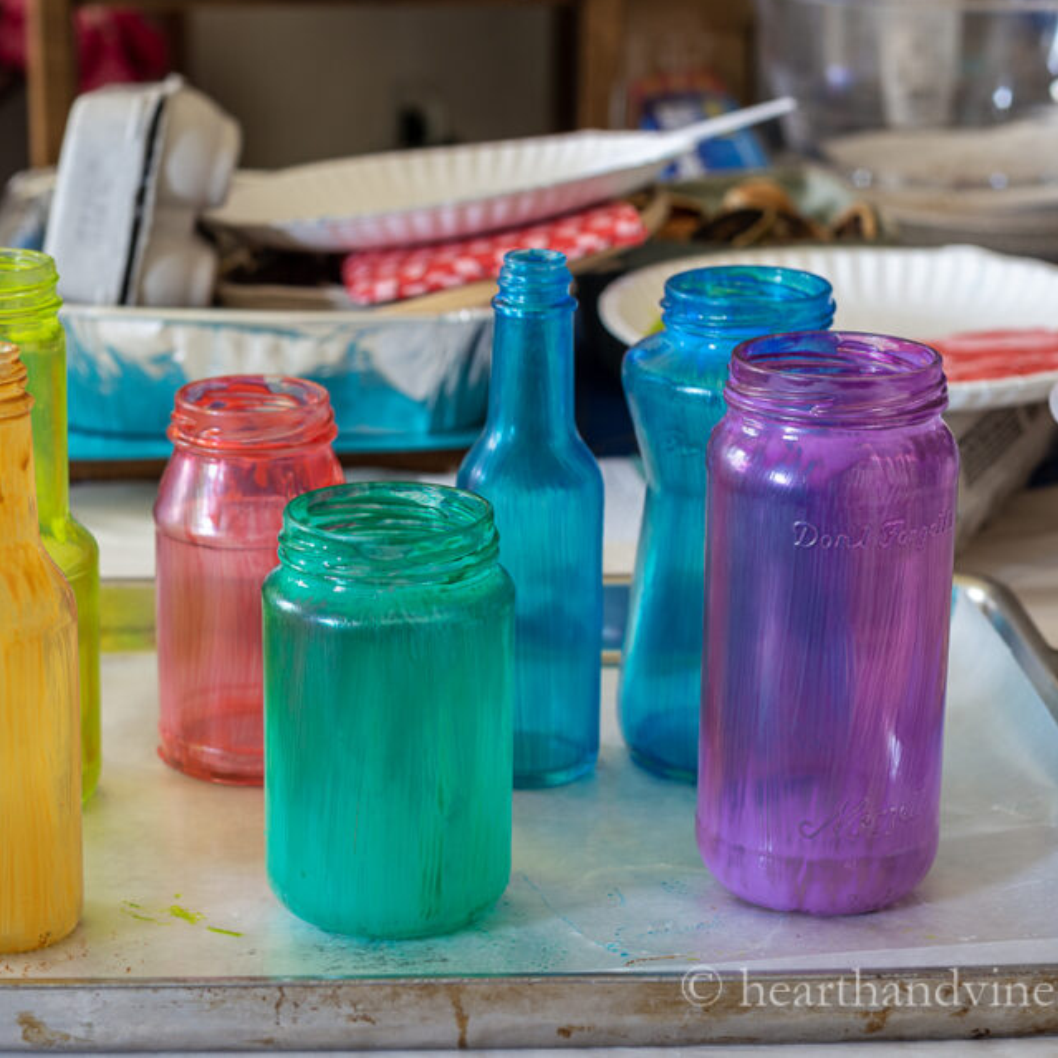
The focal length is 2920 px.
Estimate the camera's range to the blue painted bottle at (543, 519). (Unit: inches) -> 36.2 inches.
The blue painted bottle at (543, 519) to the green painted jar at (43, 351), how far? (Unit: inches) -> 6.5 inches.
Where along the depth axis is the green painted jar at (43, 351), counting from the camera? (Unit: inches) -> 35.0 inches.
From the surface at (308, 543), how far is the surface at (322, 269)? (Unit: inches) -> 21.1 inches.
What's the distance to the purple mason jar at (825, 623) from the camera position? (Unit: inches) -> 32.5 inches.
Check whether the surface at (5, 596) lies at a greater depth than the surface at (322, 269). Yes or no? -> No.
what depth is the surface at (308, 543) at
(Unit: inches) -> 32.1 inches.
